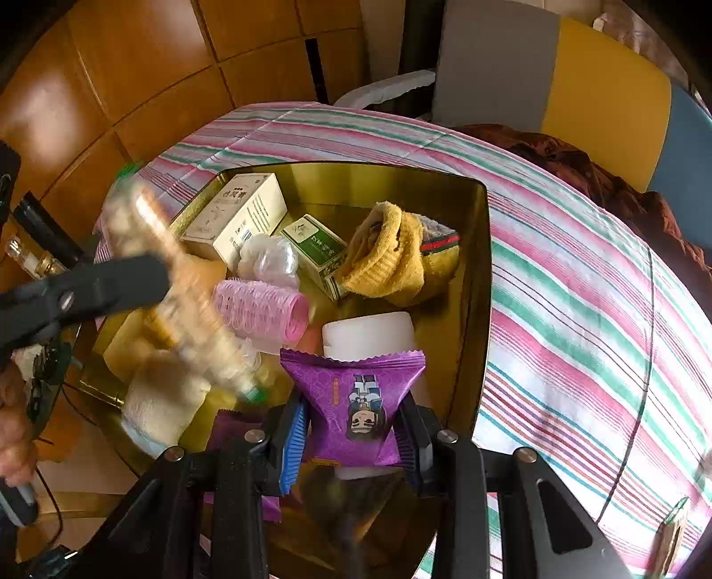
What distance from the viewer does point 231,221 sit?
20.1 centimetres

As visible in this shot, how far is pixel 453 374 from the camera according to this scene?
0.164 meters

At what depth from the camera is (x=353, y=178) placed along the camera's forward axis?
0.742 feet

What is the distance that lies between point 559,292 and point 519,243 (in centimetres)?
5.9

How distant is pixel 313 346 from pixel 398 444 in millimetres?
110

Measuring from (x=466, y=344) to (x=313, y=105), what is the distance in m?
0.566

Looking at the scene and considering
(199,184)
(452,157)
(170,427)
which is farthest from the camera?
(199,184)

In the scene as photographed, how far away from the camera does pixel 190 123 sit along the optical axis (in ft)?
1.954

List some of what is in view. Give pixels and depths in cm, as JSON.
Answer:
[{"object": "purple packet", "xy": [356, 401], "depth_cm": 9.3}, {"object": "striped cloth", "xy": [578, 290], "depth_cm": 17.9}, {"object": "white jar", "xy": [369, 334], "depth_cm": 16.5}]

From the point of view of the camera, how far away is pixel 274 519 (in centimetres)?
10.6

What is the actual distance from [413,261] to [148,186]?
0.568 metres

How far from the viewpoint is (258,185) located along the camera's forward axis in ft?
0.720

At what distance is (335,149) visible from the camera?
1.081 ft

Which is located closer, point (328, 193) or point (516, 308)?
point (516, 308)

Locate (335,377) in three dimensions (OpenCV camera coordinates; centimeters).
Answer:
(-0.5, 2.4, 9.8)

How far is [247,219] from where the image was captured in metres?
0.216

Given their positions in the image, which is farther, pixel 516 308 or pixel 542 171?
pixel 542 171

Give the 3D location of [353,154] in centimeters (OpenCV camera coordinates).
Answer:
(0.6, -20.3, 31.4)
